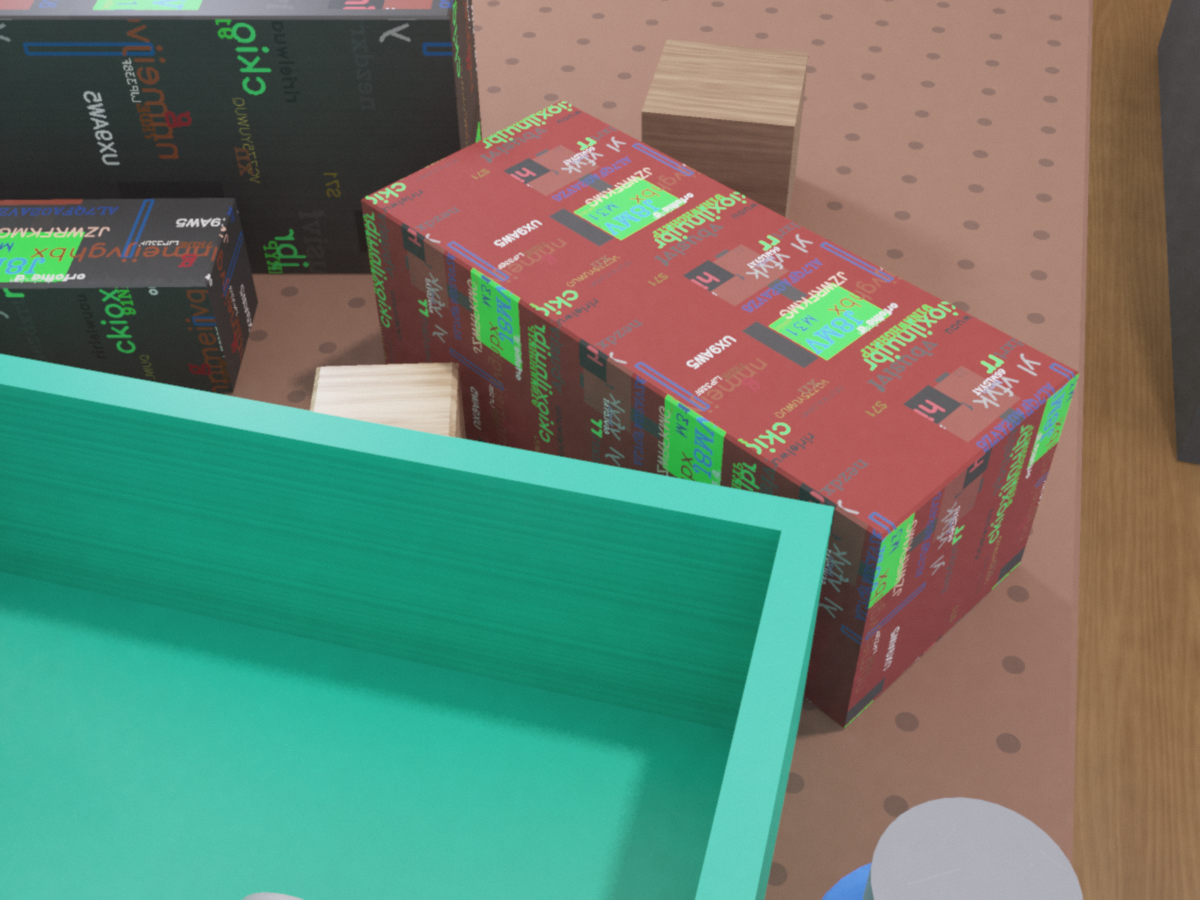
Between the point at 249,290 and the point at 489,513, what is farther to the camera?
the point at 249,290

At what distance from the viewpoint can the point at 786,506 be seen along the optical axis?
283 millimetres

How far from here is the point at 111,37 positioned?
40.7 centimetres

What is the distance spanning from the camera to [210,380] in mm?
419

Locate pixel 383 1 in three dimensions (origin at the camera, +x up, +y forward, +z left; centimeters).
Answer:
(13.3, 40.9, 6.4)

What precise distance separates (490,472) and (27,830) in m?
0.14

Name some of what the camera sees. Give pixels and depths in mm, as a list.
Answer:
- box [725,368]: 324 mm

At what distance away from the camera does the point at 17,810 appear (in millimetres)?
315

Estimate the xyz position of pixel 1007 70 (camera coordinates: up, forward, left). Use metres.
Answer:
(0.156, 0.565, -0.168)

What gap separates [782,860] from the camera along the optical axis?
0.31 metres

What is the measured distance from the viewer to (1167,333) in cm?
139.7

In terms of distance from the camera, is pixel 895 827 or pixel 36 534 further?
pixel 36 534

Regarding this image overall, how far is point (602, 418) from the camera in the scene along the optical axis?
1.123 feet

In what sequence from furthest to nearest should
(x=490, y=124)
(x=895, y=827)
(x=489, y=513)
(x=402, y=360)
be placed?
(x=490, y=124) > (x=402, y=360) > (x=489, y=513) > (x=895, y=827)

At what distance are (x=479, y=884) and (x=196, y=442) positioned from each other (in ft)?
0.38

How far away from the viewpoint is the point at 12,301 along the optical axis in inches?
15.64

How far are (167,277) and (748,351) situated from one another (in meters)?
0.18

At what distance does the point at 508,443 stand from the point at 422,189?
0.243 feet
